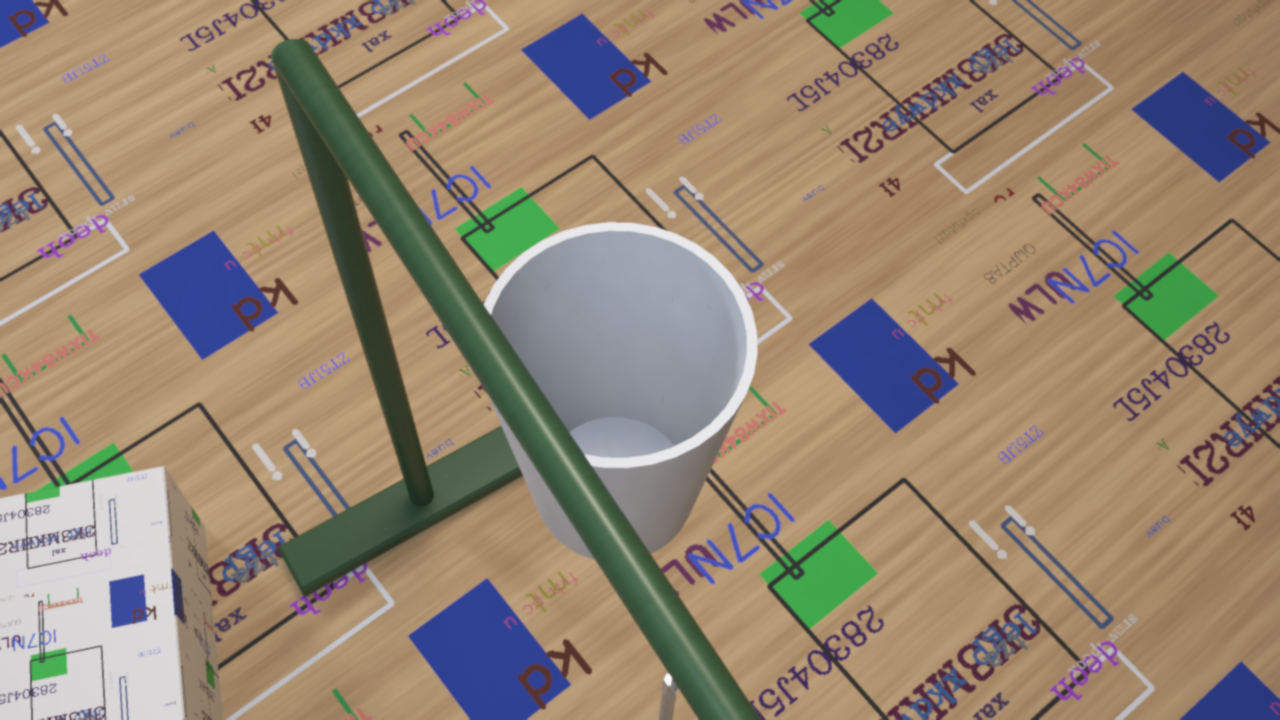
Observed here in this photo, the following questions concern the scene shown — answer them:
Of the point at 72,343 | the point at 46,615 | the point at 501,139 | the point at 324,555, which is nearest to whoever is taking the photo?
the point at 46,615

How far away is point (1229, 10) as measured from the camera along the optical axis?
0.968 meters

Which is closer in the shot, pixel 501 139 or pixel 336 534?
pixel 336 534

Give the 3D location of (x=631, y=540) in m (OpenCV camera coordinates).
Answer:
(-0.002, 0.047, 0.370)

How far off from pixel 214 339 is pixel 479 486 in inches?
7.46

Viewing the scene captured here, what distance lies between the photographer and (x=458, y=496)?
0.771 metres

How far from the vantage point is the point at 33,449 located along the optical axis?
0.792m

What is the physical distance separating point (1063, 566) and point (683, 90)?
0.386 meters

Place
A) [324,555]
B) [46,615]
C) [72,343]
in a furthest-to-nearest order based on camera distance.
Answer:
[72,343], [324,555], [46,615]

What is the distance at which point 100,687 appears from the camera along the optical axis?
0.647m

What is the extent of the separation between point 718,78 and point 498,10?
15.8 centimetres

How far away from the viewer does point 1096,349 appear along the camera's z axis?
2.747ft

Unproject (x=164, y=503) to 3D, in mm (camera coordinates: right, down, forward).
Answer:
(-233, 70, 691)

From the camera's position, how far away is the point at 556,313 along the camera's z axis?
1.511ft

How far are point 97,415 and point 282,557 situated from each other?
0.485ft

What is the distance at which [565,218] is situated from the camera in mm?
874

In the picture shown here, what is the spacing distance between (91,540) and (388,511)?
15.4 cm

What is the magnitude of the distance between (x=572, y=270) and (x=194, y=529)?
383 millimetres

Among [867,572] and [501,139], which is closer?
[867,572]

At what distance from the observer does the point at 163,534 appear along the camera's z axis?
0.683 m

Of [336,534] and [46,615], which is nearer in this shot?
[46,615]

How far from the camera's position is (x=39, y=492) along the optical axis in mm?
692

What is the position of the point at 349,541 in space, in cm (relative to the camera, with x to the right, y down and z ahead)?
(-15.6, 9.8, 75.7)
